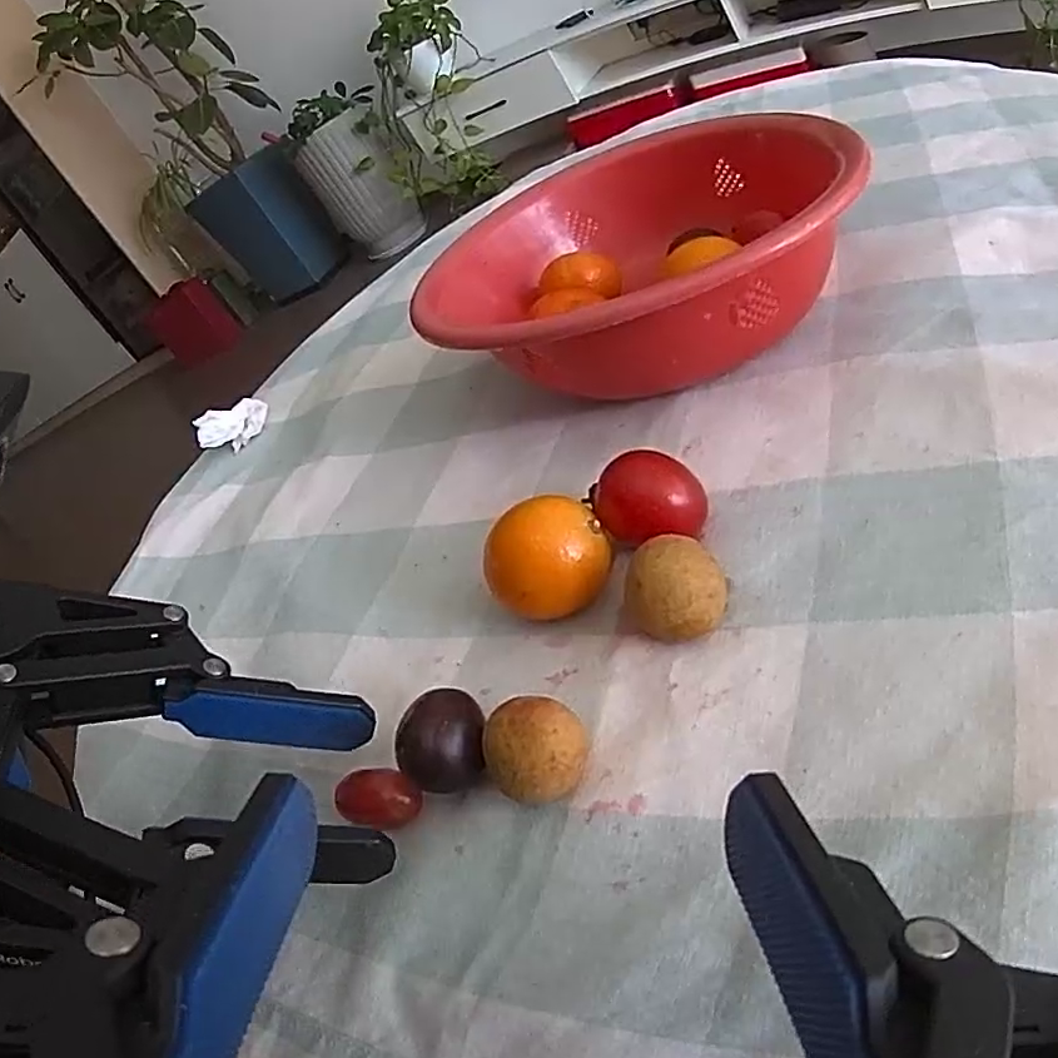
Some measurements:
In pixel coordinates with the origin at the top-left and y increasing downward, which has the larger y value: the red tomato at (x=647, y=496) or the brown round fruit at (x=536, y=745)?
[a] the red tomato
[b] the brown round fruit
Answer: [b]
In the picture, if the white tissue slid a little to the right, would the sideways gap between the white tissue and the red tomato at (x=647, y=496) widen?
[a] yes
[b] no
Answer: [b]
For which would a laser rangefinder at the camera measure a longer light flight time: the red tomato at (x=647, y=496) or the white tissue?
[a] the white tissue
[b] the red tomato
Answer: [a]
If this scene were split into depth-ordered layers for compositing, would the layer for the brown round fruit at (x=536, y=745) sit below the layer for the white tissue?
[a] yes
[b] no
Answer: [b]
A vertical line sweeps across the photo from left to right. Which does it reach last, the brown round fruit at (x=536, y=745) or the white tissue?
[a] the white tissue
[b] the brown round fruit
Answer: [b]
